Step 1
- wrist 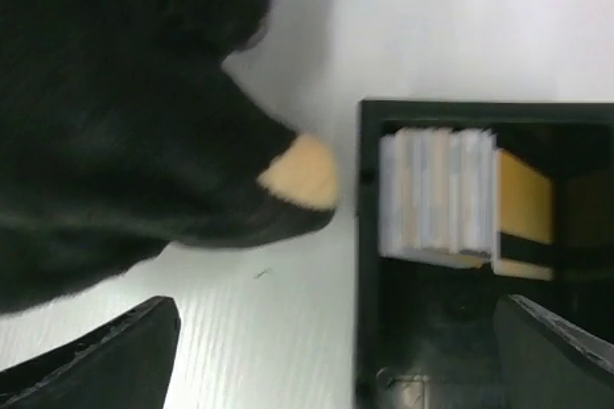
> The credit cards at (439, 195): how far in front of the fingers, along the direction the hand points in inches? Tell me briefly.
Looks like 3.6 in.
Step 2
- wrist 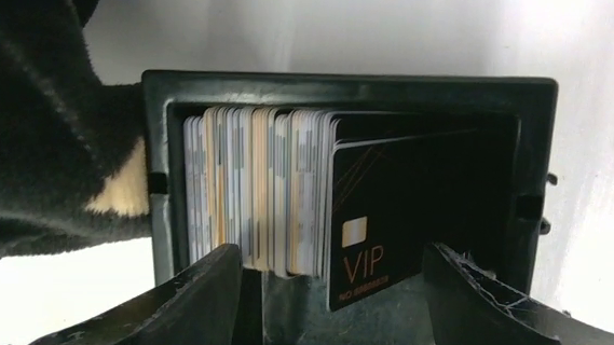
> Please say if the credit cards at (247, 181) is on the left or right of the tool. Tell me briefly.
For the credit cards at (247, 181), it's left.
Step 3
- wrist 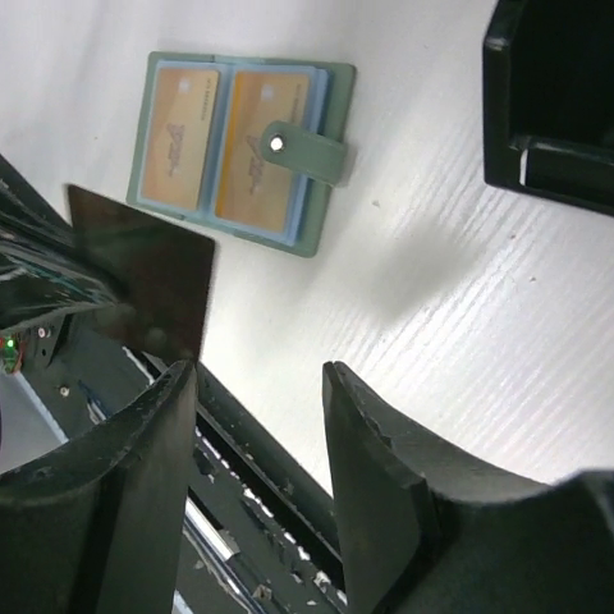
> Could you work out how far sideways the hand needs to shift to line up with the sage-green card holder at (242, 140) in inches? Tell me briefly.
From here, 0.4 in to the left.
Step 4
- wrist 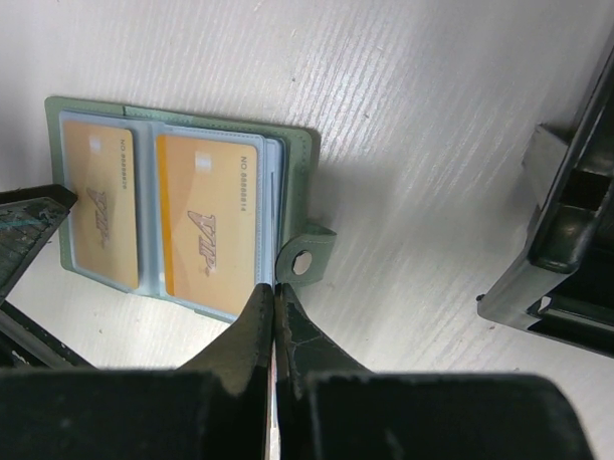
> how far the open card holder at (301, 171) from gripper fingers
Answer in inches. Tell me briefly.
It's 2.5 in.
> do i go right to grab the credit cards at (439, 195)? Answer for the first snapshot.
Yep.
